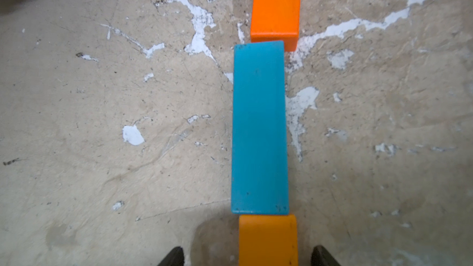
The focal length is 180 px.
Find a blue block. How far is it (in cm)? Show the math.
Position in the image: (260, 167)
Edge pixels: (259, 42), (259, 214)
Apparent size = 214 - 42 = 172 px
Physical size ≈ 8.9 cm
Distance from the camera = focal length × physical size / apparent size = 180 × 8.9 / 172 = 9.3 cm
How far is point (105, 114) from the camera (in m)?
0.128
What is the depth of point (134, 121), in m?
0.125
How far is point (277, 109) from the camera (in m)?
0.099
